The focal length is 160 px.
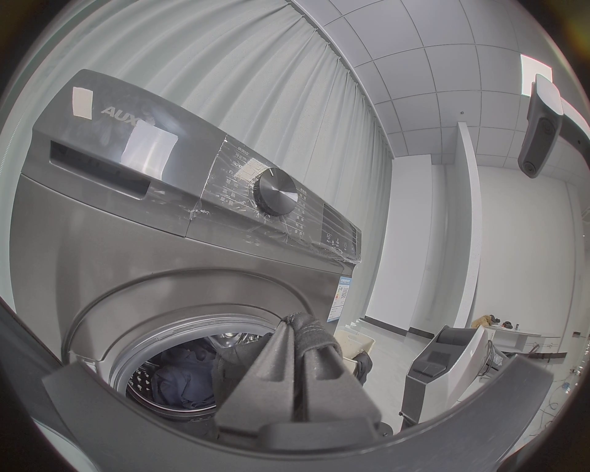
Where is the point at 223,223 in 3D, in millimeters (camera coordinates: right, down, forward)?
(-74, -12, 157)

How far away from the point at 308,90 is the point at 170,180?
4.402ft

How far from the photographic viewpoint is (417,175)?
2143 millimetres

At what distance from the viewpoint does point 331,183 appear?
1.201m

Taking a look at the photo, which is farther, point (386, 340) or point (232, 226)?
point (386, 340)

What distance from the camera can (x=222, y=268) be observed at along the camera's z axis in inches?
6.46

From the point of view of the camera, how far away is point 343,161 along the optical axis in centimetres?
129.4

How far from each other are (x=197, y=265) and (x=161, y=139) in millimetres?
125

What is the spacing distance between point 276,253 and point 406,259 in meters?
2.464

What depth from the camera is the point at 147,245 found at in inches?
4.35

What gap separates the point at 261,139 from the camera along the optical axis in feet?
2.401

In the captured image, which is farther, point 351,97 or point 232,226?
point 351,97

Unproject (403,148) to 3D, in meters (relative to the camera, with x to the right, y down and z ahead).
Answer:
(1.871, -1.494, 2.188)

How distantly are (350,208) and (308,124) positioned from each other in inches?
32.68

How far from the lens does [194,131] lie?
0.412ft

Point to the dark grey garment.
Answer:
(310, 328)

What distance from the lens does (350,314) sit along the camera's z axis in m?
1.820

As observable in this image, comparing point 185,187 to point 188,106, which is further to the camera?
point 188,106
